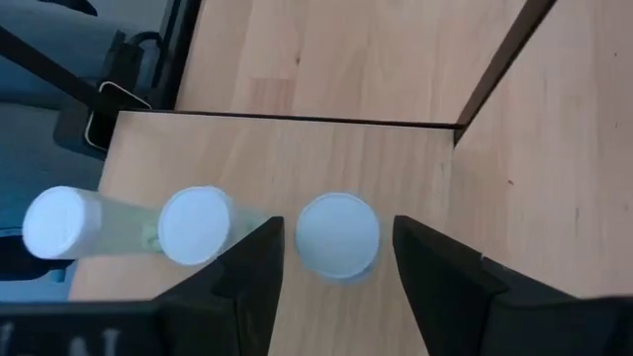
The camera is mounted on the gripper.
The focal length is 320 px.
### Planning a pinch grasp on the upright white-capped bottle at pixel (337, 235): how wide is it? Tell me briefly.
2.5 cm, roughly.

